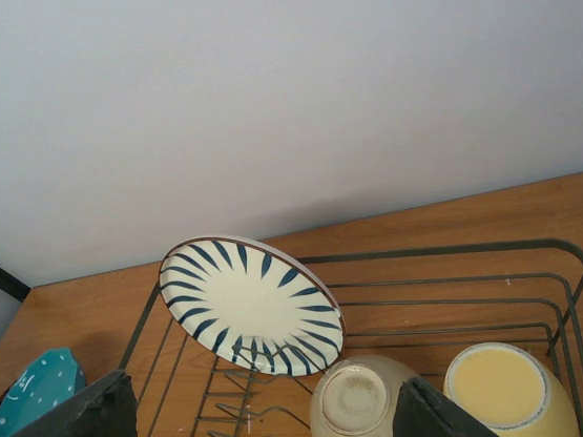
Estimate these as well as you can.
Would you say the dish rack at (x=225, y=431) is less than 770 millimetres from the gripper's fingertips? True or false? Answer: True.
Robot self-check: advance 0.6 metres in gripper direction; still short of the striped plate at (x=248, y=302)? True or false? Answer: False.
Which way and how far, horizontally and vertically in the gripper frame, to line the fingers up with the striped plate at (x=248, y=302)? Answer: Left 0.018 metres, then down 0.166 metres.
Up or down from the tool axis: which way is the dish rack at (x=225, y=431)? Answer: Down.
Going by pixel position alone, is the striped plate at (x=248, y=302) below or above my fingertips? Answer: Above.
